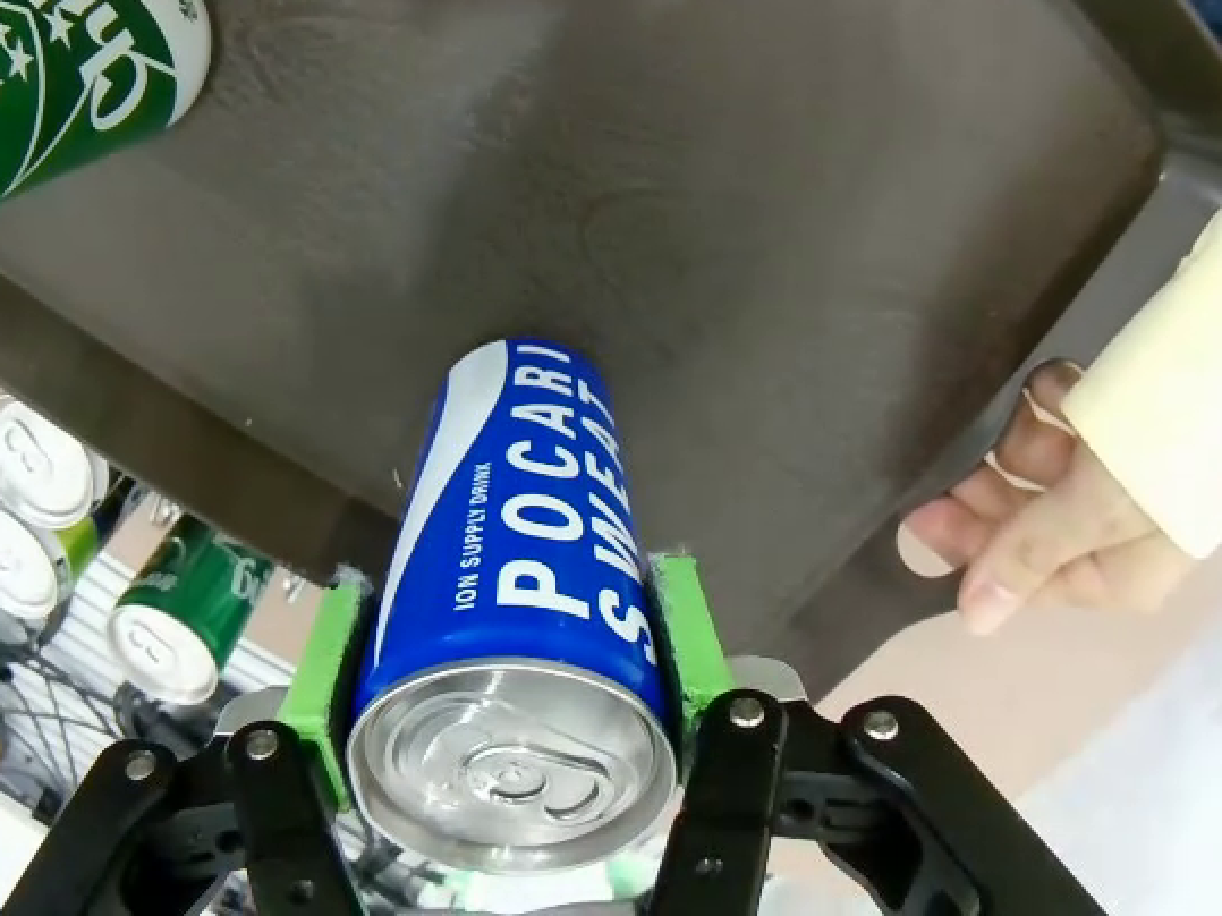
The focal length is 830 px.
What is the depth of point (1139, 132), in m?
0.202
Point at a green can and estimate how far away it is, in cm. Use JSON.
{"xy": [177, 622], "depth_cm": 27.9}
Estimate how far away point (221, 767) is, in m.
0.095
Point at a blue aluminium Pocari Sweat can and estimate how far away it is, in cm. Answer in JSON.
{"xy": [511, 747], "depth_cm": 10.9}
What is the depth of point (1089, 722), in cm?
49.3
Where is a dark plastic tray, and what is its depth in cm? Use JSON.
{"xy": [787, 121], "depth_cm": 20.4}
